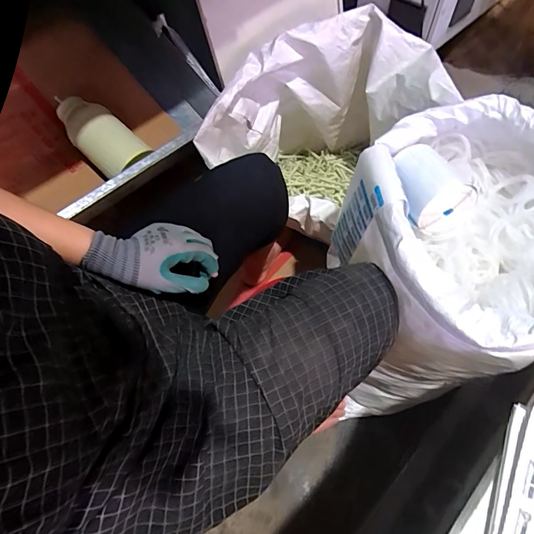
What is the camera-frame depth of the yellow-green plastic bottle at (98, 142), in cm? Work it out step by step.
Edges: (56, 98), (127, 168)
Real size across the line of sight ≈ 26.1 cm
Apparent size = √((127 - 56)² + (168 - 98)²) = 100 px
Focal length ≈ 380 px
Depth = focal length × real size / apparent size = 380 × 26.1 / 100 = 99.2 cm
